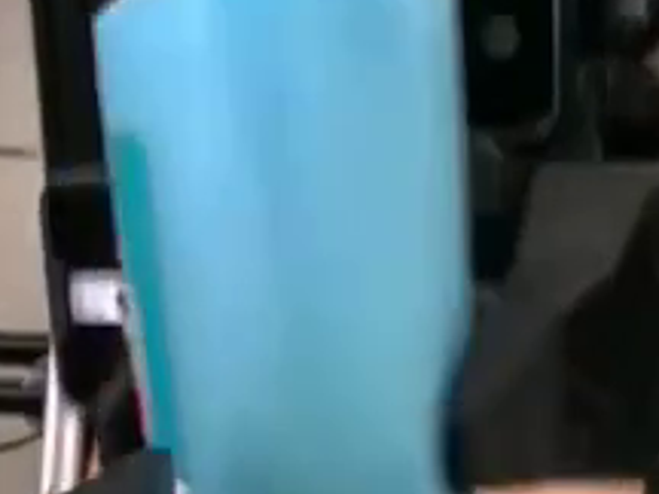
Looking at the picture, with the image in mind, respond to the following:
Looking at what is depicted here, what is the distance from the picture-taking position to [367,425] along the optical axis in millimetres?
112

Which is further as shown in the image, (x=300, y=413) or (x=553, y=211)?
(x=553, y=211)

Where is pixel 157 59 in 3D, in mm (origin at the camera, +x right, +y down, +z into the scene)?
(-20, -22, 117)

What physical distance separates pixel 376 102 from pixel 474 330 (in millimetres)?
36

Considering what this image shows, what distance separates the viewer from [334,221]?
112mm

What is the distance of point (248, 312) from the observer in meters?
0.11

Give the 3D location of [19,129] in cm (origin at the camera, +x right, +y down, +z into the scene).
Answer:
(-101.8, -38.1, 327.6)

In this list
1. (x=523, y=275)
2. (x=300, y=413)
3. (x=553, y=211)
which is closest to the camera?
(x=300, y=413)

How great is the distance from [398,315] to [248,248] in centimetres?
1.9

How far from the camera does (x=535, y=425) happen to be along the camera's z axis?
0.453ft

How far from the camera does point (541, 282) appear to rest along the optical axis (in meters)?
0.15

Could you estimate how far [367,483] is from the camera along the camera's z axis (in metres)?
0.11

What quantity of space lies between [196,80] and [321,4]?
16mm

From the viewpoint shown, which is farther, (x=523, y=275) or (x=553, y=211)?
(x=553, y=211)

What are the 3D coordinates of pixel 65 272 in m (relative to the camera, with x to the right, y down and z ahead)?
(-0.060, 0.006, 0.225)

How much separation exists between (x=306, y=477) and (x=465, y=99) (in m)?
0.12

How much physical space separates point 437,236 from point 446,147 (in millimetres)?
11

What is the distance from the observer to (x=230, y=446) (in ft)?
0.37

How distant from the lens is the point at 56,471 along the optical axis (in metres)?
0.59

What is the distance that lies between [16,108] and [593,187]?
11.383ft

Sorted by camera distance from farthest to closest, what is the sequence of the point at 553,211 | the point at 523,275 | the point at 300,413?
the point at 553,211 → the point at 523,275 → the point at 300,413

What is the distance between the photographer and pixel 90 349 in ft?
0.76
